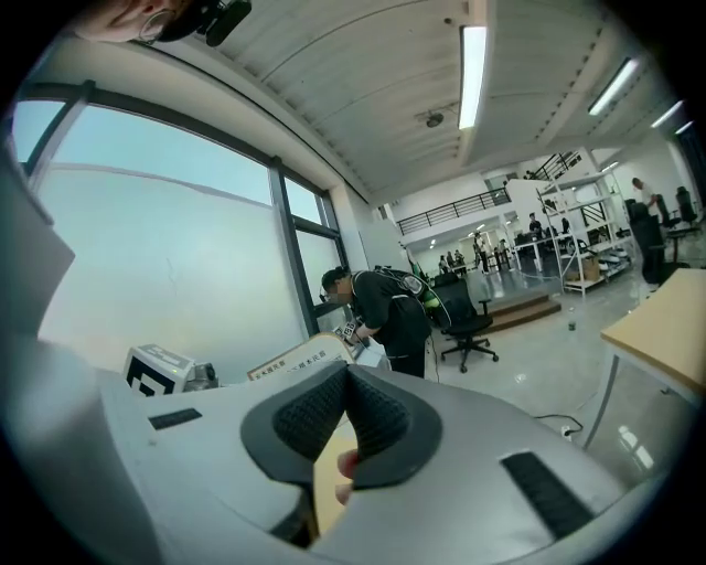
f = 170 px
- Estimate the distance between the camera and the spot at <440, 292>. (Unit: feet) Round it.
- 7 feet
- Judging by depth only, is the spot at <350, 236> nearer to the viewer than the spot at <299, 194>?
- no
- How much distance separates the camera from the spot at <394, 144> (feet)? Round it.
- 6 feet
